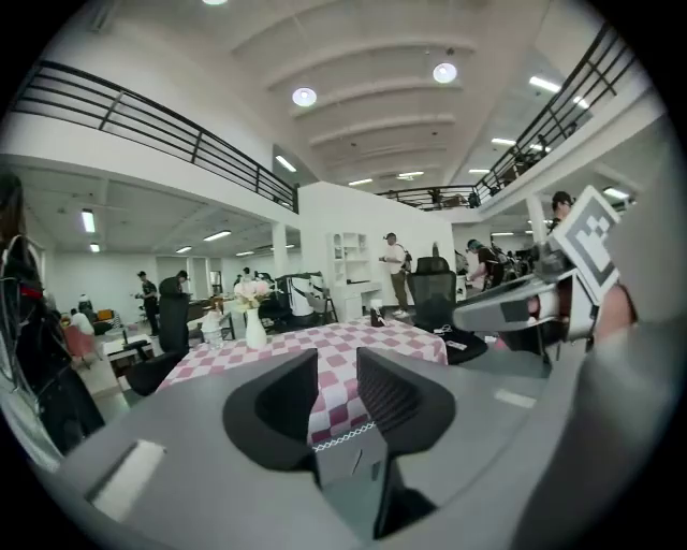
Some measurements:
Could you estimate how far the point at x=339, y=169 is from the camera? Depth: 6.31 metres.
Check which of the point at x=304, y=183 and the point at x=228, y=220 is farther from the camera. I think the point at x=304, y=183.
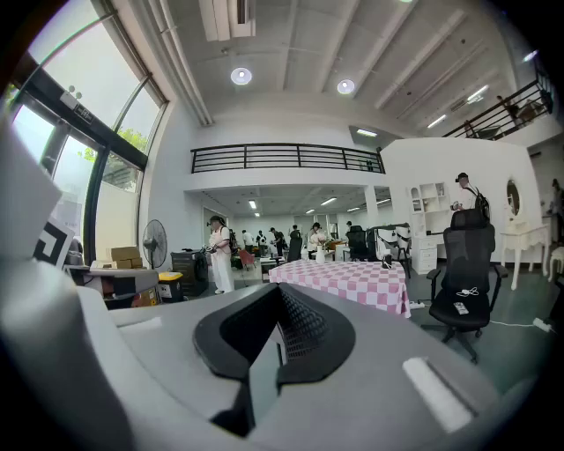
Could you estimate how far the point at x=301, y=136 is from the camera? Depth: 3.77 metres.
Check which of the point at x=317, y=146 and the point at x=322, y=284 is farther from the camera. I think the point at x=317, y=146.
